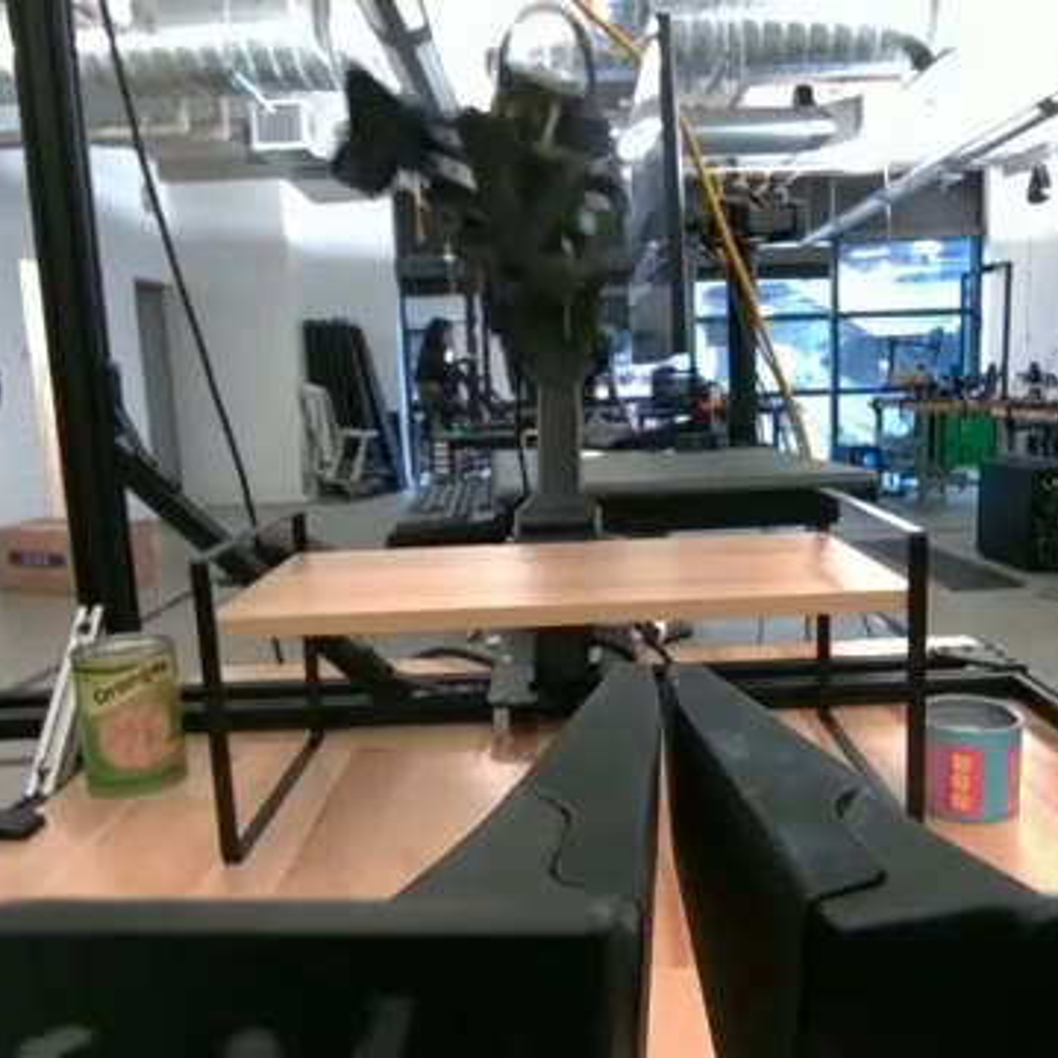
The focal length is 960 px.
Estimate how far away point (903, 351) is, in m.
5.57
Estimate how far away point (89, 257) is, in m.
0.72
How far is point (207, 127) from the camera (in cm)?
503.1
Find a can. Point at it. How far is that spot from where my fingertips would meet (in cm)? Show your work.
Where the fingertips would meet: at (669, 700), depth ≈ 10.9 cm
Can: at (124, 665), depth ≈ 64.2 cm
Forward = object depth - fingertip depth = 64.2 - 10.9 = 53.3 cm
Right of the fingertips ≈ -31.5 cm
Down from the fingertips ≈ 6.8 cm
Total distance = √(forward² + right² + down²) = √(53.3² + (-31.5)² + 6.8²) = 62.3 cm
